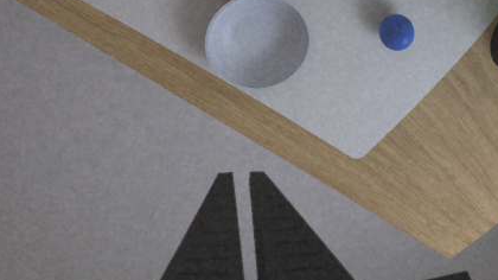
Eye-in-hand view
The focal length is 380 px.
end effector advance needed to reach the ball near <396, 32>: 24.5 centimeters
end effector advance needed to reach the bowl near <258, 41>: 27.9 centimeters
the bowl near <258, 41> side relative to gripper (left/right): right
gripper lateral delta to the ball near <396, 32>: right by 18.5 centimeters
